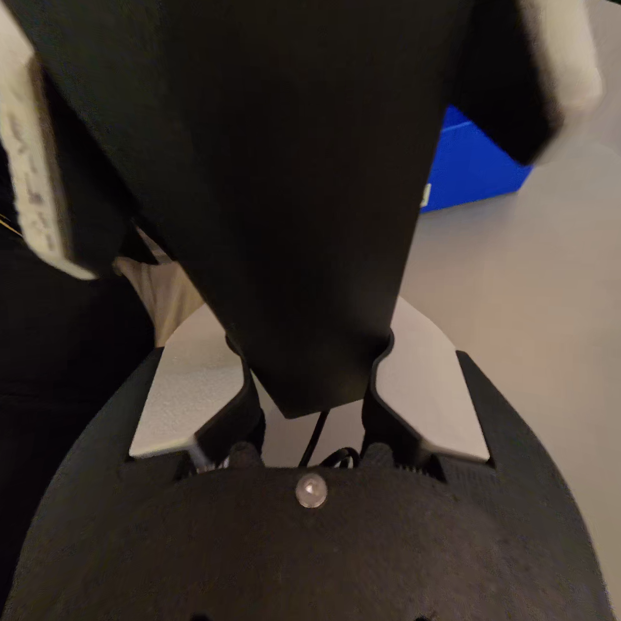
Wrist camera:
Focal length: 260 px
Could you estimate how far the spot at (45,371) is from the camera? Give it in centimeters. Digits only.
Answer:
19.8
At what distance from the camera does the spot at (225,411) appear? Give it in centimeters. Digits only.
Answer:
6.7
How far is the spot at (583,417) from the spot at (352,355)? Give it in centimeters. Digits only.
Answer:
21.8
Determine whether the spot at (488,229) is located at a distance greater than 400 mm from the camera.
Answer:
no
